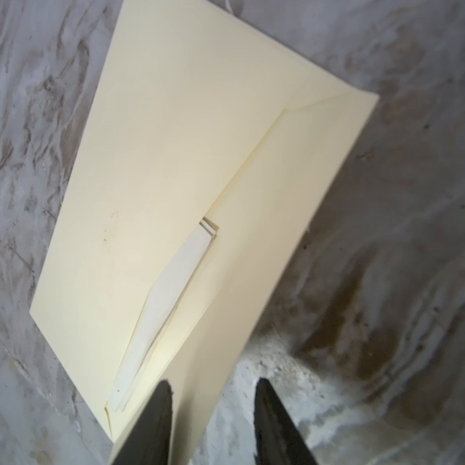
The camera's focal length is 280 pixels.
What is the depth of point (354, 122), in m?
0.086
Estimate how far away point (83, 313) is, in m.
0.175
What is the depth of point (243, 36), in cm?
10.0
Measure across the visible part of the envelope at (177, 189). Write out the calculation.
Actual size ≈ 21.8 cm
Opposite edges: (74, 384), (261, 32)
Size in the image = √((261 - 74)² + (384 - 32)²) = 399 px
